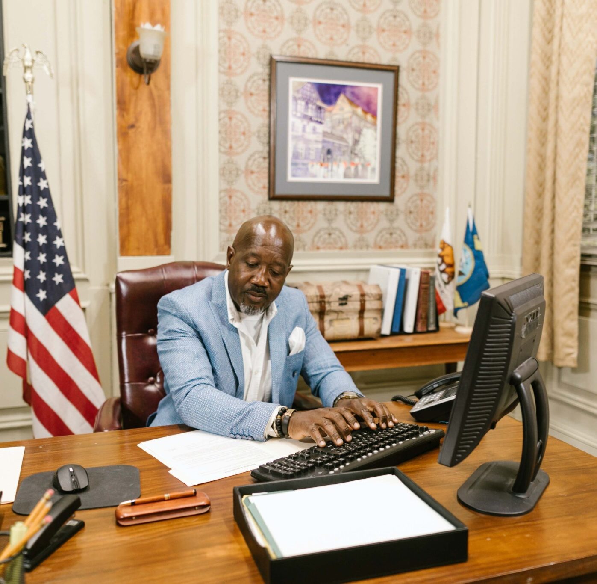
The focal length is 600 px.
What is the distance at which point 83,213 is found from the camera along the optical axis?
292cm

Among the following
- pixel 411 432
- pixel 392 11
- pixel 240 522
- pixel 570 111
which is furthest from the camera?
pixel 392 11

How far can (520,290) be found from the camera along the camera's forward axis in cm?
110

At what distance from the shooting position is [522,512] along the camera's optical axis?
110 centimetres

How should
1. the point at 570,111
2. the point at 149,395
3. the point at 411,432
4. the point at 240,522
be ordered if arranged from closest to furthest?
the point at 240,522
the point at 411,432
the point at 149,395
the point at 570,111

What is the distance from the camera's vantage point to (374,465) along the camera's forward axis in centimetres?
127

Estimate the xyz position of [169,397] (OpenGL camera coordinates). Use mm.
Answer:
(-394, -321, -1838)

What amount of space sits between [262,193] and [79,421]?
145 cm

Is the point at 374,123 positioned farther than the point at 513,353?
Yes

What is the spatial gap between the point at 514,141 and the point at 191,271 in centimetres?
207

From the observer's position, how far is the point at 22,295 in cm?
261

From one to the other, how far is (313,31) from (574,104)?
136cm

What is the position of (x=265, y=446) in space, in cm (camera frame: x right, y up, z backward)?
(-8, -37, -146)

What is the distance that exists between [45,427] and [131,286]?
2.98ft

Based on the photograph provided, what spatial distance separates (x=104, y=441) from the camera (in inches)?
58.1

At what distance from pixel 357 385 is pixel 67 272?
167 centimetres

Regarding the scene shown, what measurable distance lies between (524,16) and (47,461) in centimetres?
317

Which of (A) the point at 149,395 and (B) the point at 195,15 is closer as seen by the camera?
(A) the point at 149,395

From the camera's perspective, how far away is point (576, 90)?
2.76 metres

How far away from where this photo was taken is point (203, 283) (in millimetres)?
1947

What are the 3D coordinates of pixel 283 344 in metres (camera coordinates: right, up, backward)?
(-0.05, -0.17, -1.93)

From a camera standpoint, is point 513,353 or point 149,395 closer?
point 513,353

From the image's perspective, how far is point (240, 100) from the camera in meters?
3.10
